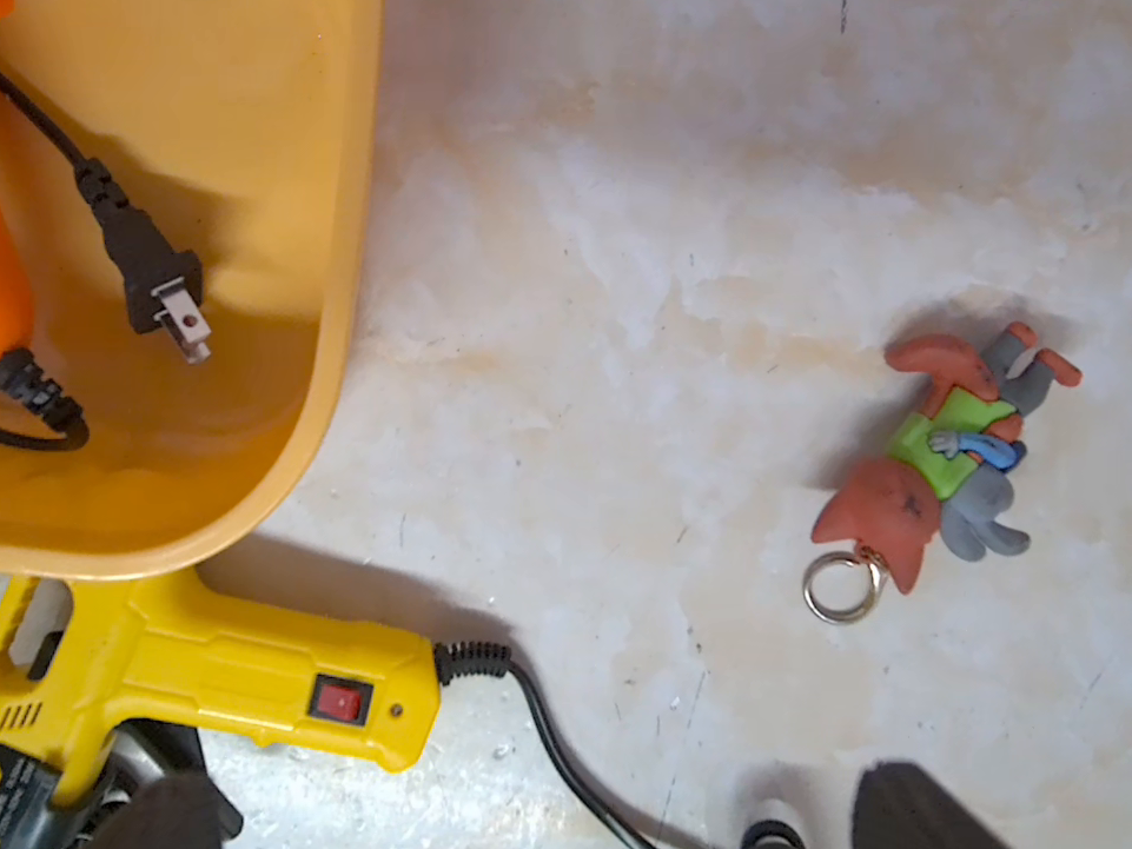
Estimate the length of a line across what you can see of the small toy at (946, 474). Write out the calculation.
Real size ≈ 7.9 cm
Edge pixels: (898, 591), (1010, 323)
Apparent size = √((1010 − 898)² + (591 − 323)²) = 290 px
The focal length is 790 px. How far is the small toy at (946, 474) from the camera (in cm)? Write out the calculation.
Distance from the camera = focal length × real size ÷ apparent size = 790 × 7.9 ÷ 290 = 21.5 cm
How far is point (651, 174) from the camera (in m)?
0.229
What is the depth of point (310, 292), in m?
0.227
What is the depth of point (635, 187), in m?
0.229
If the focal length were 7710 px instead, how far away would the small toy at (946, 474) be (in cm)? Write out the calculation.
Distance from the camera = focal length × real size ÷ apparent size = 7710 × 7.9 ÷ 290 = 210.0 cm
